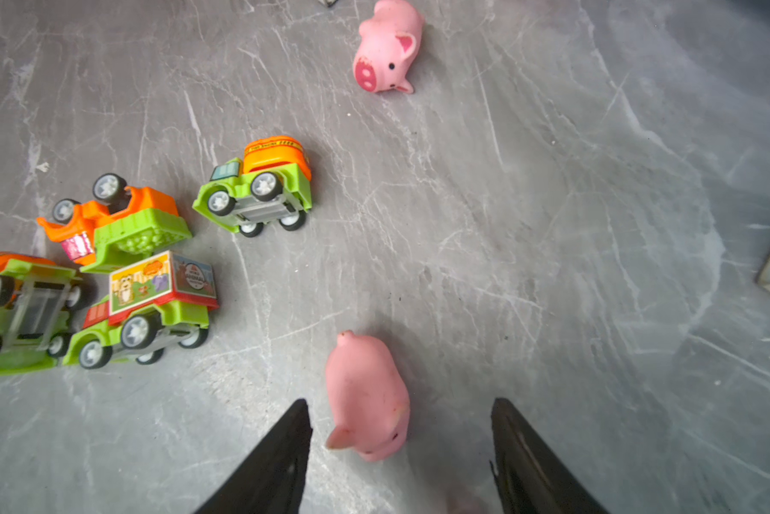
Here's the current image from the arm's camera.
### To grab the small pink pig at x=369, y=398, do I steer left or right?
Confirmed: left.

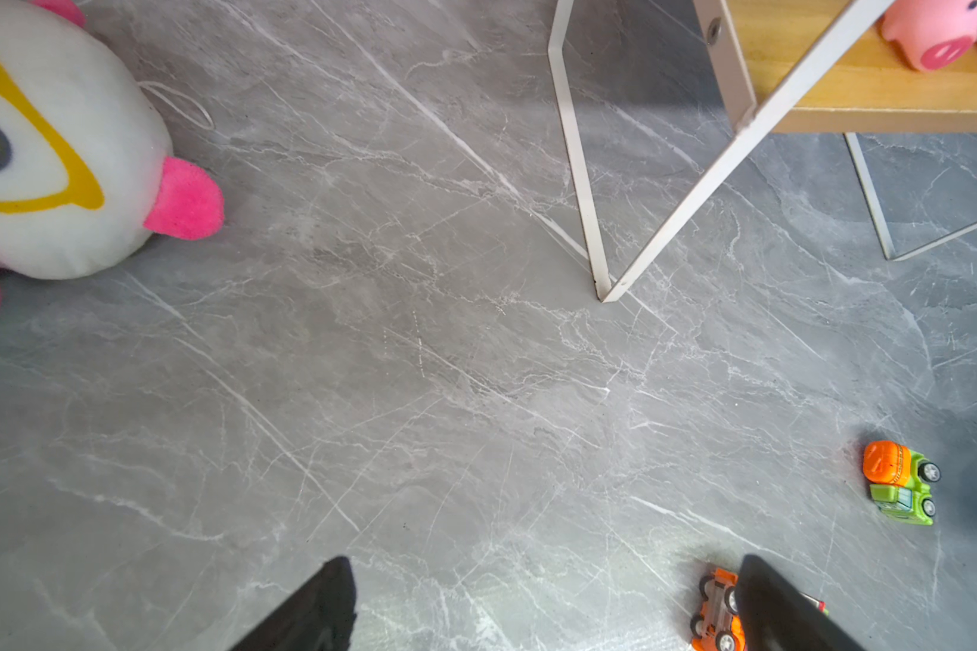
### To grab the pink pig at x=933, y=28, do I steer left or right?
Confirmed: right.

